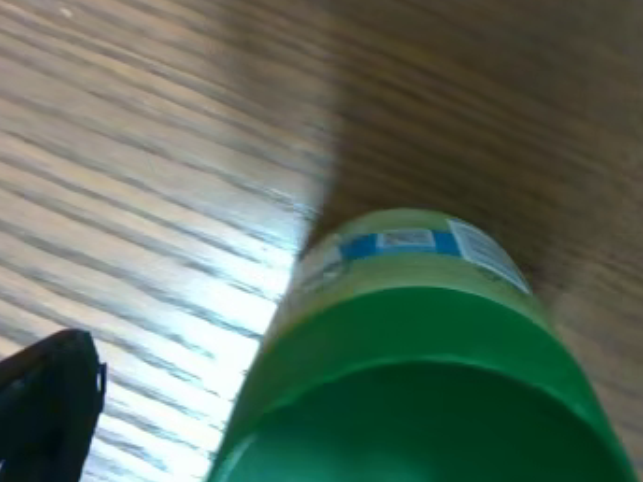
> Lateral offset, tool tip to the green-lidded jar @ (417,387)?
Roughly 0.5 centimetres to the right for the green-lidded jar @ (417,387).
